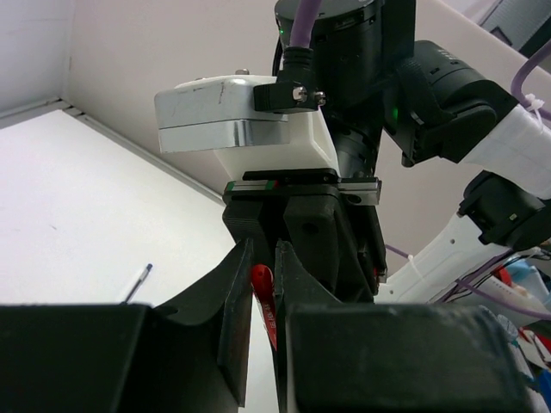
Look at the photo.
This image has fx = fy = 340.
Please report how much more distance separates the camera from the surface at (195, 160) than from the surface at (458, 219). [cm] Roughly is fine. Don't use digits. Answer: Forty centimetres
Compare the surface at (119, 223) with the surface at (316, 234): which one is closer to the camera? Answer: The surface at (316, 234)
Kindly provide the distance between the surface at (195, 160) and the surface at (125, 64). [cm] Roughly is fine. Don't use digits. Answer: Twenty-six centimetres
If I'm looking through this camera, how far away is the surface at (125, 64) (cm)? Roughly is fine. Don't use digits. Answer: Seventy-five centimetres
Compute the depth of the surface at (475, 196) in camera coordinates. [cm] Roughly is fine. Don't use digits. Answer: Forty-three centimetres
